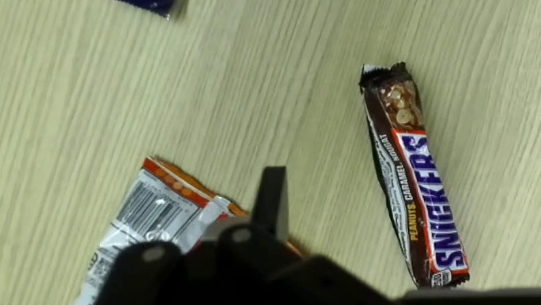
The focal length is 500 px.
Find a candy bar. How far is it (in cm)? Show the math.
Location: (422, 187)
Endpoints: (380, 184), (436, 168)
Span in the image = sqrt((436 - 380)^2 + (184 - 168)^2) = 58 px
Physical span: about 3.3 cm
Depth = focal length * physical span / span in the image = 500 * 3.3 / 58 = 28.4 cm
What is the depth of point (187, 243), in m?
0.271
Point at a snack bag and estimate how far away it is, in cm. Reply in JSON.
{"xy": [161, 215], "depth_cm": 27.6}
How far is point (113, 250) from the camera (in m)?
0.271
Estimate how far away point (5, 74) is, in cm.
31.6
